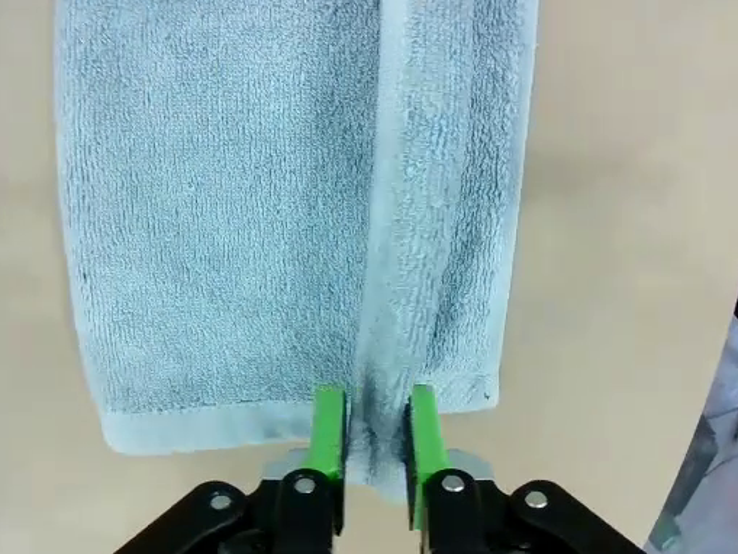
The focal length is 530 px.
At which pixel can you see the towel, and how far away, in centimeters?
[228,174], 17.2 centimeters

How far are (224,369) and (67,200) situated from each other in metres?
0.087

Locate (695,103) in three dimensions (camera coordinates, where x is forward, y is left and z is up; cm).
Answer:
(18.0, -13.5, 7.2)

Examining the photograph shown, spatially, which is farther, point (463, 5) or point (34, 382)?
point (34, 382)

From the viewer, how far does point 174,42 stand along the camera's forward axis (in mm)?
154

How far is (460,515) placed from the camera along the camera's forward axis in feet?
0.297

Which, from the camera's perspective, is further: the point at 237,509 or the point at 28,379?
the point at 28,379

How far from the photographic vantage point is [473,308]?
0.636 ft

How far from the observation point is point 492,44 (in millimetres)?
162

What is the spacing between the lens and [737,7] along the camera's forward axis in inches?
6.55

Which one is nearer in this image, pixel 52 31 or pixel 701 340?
pixel 52 31

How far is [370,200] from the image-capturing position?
0.176m

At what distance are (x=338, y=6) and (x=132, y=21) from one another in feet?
0.227

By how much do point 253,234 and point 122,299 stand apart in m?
0.057

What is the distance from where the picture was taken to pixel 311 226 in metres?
0.181

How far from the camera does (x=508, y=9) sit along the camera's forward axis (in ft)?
0.520

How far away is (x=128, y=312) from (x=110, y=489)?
0.098 metres

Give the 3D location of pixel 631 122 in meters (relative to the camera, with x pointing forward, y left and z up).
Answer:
(0.181, -0.102, 0.060)
